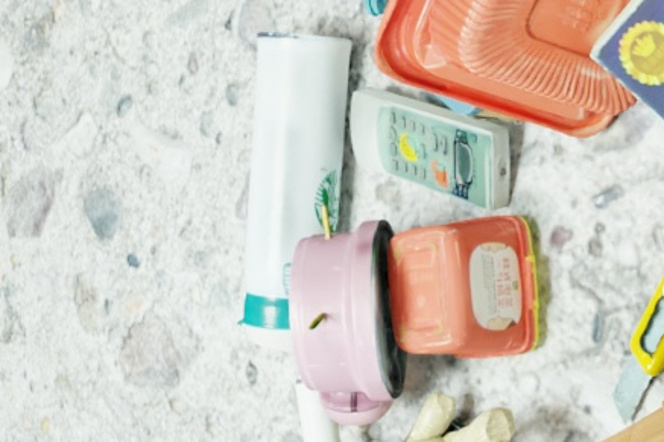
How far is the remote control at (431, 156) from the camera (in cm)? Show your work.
Opposite edges: (349, 123), (512, 172)
Real size across the view ≈ 11.4 cm
Size in the image = sqrt((512 - 349)^2 + (172 - 123)^2) = 170 px
Focal length ≈ 1390 px
Distance from the camera = focal length * real size / size in the image = 1390 * 11.4 / 170 = 93.2 cm
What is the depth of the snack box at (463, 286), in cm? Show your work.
Opposite edges: (388, 286), (540, 287)
Real size across the view ≈ 9.6 cm
Size in the image = sqrt((540 - 388)^2 + (287 - 286)^2) = 152 px
Distance from the camera = focal length * real size / size in the image = 1390 * 9.6 / 152 = 87.8 cm
